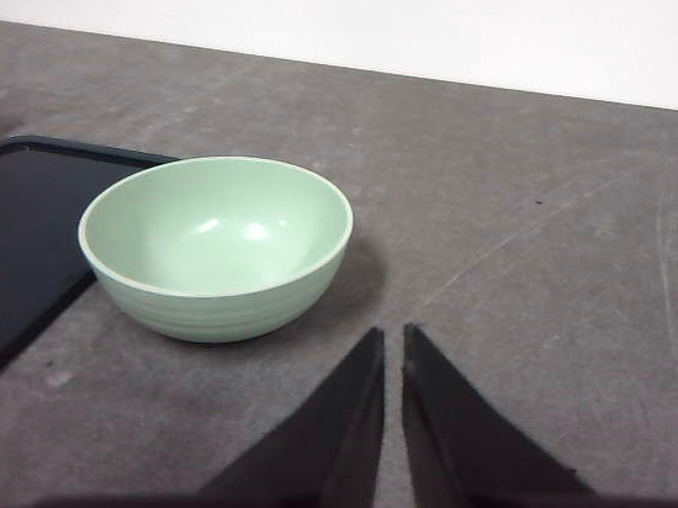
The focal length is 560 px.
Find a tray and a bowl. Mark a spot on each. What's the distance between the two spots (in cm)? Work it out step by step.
Tray: at (43, 180), depth ≈ 40.6 cm
Bowl: at (213, 248), depth ≈ 35.7 cm
Difference in the image plane ≈ 14.6 cm
Depth difference = 40.6 - 35.7 = 4.9 cm
Total distance = √(difference in the image plane² + depth difference²) = √(14.6² + 4.9²) = 15.4 cm
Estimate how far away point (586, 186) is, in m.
0.49
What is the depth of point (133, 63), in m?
0.65
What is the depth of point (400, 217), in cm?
41.8
